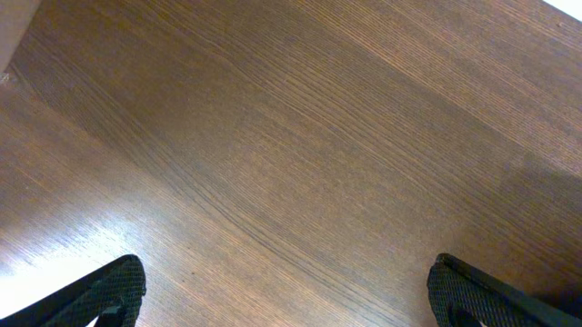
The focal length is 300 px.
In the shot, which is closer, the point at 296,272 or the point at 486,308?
the point at 486,308

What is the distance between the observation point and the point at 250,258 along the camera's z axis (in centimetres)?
37.0

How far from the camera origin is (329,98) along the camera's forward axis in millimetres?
358

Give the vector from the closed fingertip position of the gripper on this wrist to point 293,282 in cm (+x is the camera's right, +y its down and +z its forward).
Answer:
(0.2, 11.2, 27.0)

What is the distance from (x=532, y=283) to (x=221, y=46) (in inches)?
18.39

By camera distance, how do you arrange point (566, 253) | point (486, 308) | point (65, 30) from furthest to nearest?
point (65, 30), point (566, 253), point (486, 308)

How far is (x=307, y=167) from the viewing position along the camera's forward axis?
362 millimetres

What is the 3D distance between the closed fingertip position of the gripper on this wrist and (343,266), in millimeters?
286

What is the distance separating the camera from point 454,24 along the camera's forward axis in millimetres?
343

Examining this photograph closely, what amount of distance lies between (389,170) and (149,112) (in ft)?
1.02

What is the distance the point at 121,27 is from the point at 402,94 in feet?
1.21

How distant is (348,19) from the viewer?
0.35m

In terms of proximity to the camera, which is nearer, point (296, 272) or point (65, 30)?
point (296, 272)

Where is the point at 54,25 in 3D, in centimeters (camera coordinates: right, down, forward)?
(-32.0, -18.6, 39.2)

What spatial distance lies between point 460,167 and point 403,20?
187 mm

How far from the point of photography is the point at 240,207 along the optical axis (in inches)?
14.59

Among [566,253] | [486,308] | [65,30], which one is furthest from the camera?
[65,30]

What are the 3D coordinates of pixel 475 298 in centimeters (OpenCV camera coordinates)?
(4.5, 3.3, 7.2)

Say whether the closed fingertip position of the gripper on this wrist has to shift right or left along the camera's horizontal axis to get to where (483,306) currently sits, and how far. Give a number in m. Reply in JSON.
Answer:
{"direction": "right", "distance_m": 0.046}

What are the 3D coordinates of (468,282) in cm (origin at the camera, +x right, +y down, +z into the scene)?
(4.5, 3.0, 7.5)

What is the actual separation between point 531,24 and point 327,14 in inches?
9.17

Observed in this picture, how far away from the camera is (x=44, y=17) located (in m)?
0.39

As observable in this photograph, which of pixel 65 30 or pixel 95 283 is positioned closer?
pixel 95 283

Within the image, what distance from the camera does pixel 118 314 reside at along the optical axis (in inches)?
3.23

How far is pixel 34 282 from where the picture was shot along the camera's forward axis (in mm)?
400

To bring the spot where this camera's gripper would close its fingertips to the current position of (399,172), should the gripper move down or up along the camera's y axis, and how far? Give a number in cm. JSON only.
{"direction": "up", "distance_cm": 2.5}

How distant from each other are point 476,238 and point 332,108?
0.751 feet
